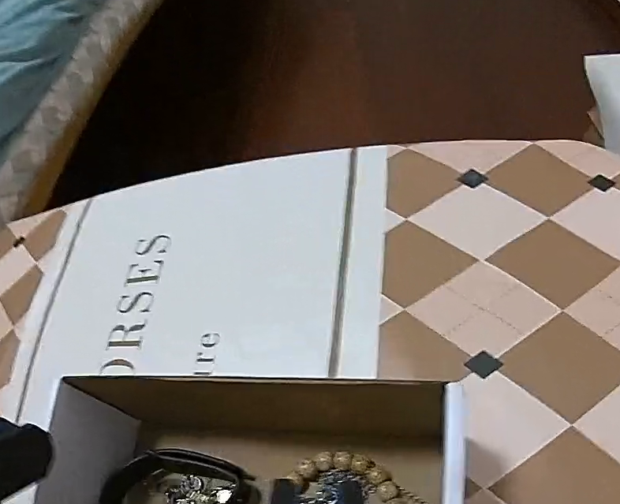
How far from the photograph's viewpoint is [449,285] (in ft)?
0.818

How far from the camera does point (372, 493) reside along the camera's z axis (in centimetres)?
19.3

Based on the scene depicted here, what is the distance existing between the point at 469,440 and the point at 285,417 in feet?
0.281

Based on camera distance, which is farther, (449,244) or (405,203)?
(405,203)

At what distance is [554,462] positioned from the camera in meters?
0.183

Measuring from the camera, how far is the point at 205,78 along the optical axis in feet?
4.380

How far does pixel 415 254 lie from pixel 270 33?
1335mm

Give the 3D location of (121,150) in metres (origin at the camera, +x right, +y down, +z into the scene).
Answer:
(-0.504, -0.299, 1.248)

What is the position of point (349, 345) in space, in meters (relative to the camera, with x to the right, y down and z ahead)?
(0.020, 0.048, 0.246)

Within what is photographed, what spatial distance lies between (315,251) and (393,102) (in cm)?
85.6

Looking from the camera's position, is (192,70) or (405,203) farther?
(192,70)

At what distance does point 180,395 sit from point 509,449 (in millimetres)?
150

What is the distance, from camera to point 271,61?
128.9 cm

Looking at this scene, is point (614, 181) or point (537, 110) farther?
point (537, 110)

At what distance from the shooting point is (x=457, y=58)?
3.598 ft

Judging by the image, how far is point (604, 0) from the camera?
1.089 metres

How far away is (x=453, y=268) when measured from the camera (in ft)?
0.835

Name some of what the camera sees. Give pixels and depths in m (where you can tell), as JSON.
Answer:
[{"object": "open cardboard box", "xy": [83, 459], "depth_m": 0.201}, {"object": "silver charm", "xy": [197, 494], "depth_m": 0.217}, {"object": "wooden bead bracelet", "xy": [343, 464]}]
